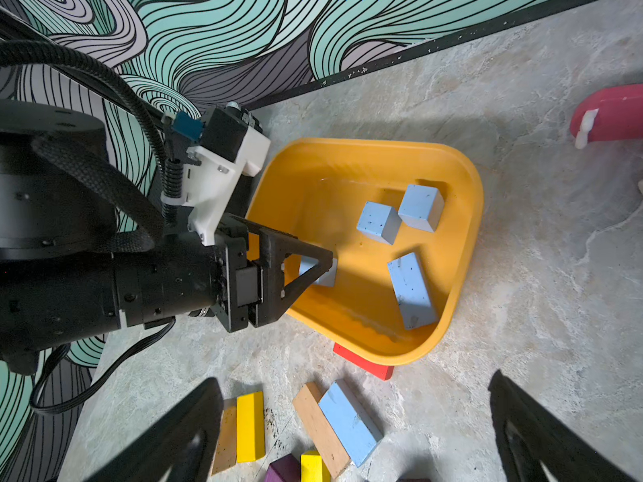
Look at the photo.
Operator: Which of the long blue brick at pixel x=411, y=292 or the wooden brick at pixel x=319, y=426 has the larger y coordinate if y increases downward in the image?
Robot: The wooden brick
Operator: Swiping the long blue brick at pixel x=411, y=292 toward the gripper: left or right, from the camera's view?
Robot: Left
